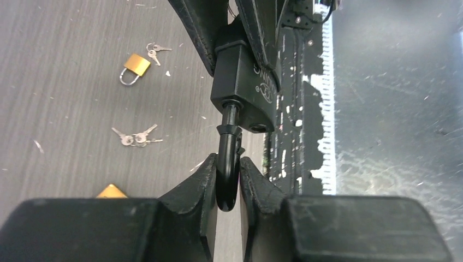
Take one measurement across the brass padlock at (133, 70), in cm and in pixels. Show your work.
True size ~ 3.7 cm
Opposite edges: (124, 64), (141, 76)
Size in pixels = sqrt((141 - 124)**2 + (76 - 64)**2) = 21 px
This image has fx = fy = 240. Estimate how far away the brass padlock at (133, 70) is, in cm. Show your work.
Depth = focal length * true size / size in pixels = 240 * 3.7 / 21 = 42.3 cm
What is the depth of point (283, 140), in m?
0.44
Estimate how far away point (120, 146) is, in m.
0.40
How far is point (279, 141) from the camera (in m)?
0.44
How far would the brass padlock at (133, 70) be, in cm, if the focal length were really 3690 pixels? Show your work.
Depth = focal length * true size / size in pixels = 3690 * 3.7 / 21 = 650.1 cm
